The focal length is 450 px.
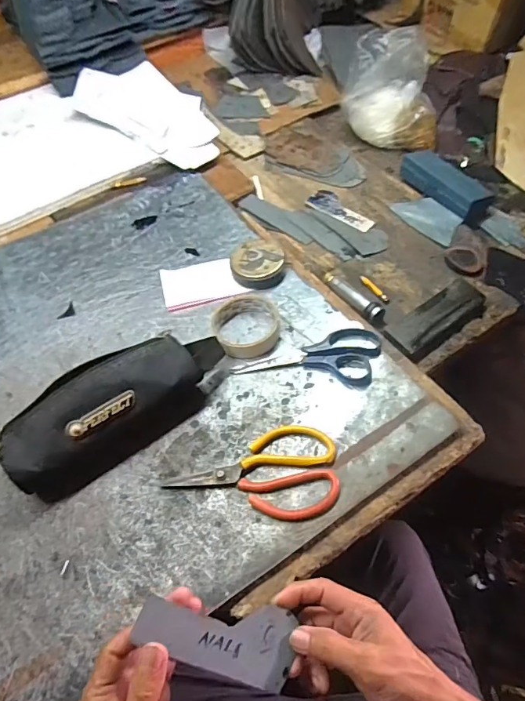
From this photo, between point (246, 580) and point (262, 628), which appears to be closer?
point (262, 628)

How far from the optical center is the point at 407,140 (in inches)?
33.60

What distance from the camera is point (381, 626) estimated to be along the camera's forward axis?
0.33 meters

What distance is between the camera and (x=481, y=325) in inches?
23.59

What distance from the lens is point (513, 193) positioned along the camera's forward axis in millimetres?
779

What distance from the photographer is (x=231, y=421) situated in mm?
514

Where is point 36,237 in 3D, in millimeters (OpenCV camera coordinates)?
(-339, -165, 744)

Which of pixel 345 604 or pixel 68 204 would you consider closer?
pixel 345 604

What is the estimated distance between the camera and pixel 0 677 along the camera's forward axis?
38.4 centimetres

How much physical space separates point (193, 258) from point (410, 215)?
352 mm

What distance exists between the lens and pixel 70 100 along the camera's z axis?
35.34 inches

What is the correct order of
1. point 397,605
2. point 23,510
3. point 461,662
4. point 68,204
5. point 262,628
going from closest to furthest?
point 262,628, point 23,510, point 461,662, point 397,605, point 68,204

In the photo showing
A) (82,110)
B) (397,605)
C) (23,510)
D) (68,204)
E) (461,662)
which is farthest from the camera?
(82,110)

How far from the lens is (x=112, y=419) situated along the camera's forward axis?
0.47 m

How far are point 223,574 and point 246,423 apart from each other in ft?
0.54

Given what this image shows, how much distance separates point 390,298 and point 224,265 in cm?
24.4

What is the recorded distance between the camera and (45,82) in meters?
0.95

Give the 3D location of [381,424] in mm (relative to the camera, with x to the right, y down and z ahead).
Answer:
(132, 82, 479)

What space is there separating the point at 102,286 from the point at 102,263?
4.7 cm

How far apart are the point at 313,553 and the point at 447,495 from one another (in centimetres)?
99.4

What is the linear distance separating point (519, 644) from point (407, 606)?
0.78 meters

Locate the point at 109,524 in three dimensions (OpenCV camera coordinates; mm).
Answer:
(-155, 180, 458)

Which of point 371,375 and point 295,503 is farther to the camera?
point 371,375
